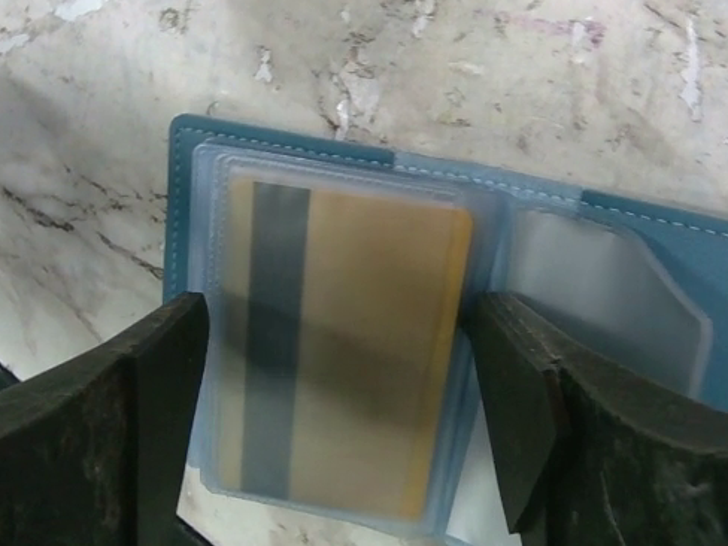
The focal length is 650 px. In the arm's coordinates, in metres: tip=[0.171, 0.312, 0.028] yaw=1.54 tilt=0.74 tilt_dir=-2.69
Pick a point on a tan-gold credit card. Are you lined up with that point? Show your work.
Tan-gold credit card: at (342, 258)
Spot straight below the gripper: (342, 304)
Gap right in the picture ≈ 0.003 m
Gap up in the picture ≈ 0.012 m
Picture right, in the arm's axes = (cos(yaw), sin(yaw)) = (cos(1.54), sin(1.54)) = (0.031, 1.000)
Picture up, in the arm's axes = (-sin(yaw), cos(yaw)) = (-1.000, 0.031)
Move = gap right × picture right + gap up × picture up = 0.003 × (0.031, 1.000) + 0.012 × (-1.000, 0.031) = (-0.012, 0.003) m
Goal = tip + move = (0.171, 0.312) + (-0.012, 0.003) = (0.159, 0.315) m
Distance to move = √((-0.012)² + 0.003²) = 0.012 m
Lined up (within 0.02 m)? 0.012 < 0.02, so yes
